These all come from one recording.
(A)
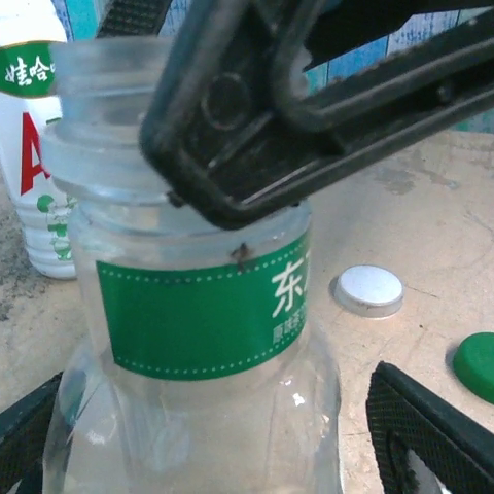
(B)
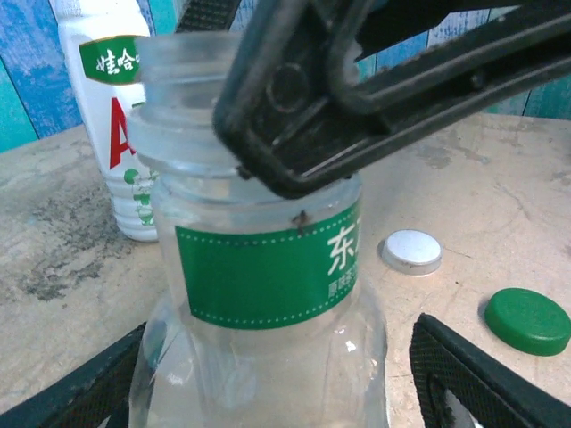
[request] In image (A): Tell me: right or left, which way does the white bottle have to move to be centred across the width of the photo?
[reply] right
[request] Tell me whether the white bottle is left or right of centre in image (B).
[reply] left
